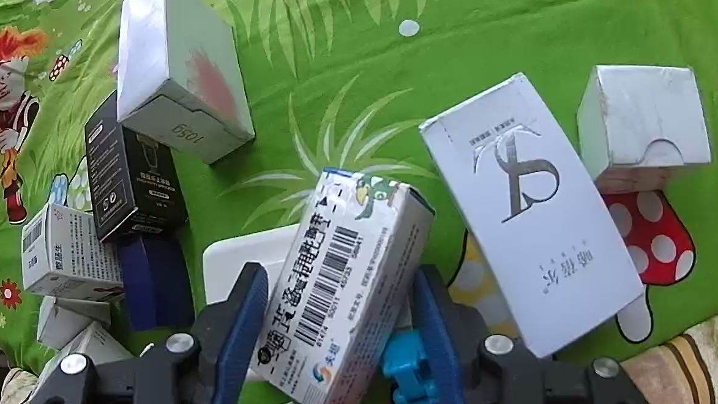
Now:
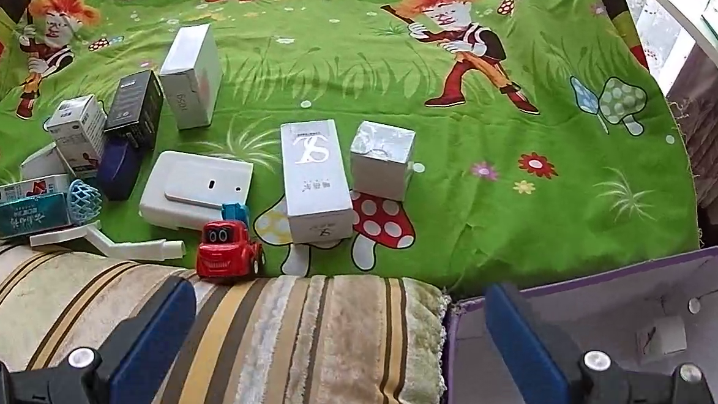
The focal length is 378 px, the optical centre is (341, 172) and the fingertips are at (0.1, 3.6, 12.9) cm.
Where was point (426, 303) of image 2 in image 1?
out of view
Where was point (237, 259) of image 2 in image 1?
out of view
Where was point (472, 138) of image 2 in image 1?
[696, 21]
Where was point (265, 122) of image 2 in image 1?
[352, 93]
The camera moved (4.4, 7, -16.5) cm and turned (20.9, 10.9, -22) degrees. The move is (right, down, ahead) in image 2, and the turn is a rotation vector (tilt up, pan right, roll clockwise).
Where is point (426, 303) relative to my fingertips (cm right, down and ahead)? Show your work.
In image 1: out of view, so can't triangulate
Estimated depth ≈ 21.7 cm
Right of the camera ≈ 5.2 cm
Down from the camera ≈ 8.0 cm
From the fingertips = (right, down, depth) - fingertips = (5.2, 8.0, 21.7) - (0.1, 3.6, 12.9) = (5.1, 4.4, 8.8) cm
Would closing now pinch that exact spot? no
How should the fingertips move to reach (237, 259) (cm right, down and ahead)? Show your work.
In image 1: out of view, so can't triangulate
Estimated depth ≈ 20.4 cm
Right of the camera ≈ -5.9 cm
Down from the camera ≈ 4.9 cm
From the fingertips = (right, down, depth) - fingertips = (-5.9, 4.9, 20.4) - (0.1, 3.6, 12.9) = (-6.0, 1.3, 7.5) cm
Would closing now pinch that exact spot? no
